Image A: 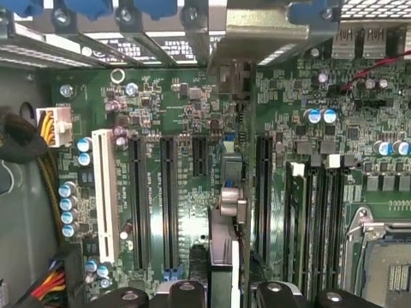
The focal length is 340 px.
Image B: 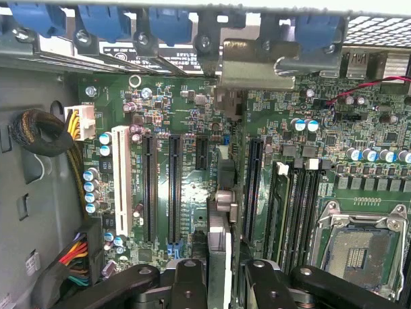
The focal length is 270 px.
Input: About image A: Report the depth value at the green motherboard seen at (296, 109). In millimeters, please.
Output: 214mm from the camera.
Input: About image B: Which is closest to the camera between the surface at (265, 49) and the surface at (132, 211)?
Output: The surface at (265, 49) is closest.
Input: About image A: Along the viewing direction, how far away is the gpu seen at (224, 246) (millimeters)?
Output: Roughly 138mm.
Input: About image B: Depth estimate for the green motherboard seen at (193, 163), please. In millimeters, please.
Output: Approximately 210mm.
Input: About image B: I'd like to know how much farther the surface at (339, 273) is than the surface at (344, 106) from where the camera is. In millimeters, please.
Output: The gap is 31mm.
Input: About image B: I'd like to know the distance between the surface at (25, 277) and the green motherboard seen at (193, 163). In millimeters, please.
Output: About 132mm apart.
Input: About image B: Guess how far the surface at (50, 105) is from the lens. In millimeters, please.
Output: Looks like 179mm.
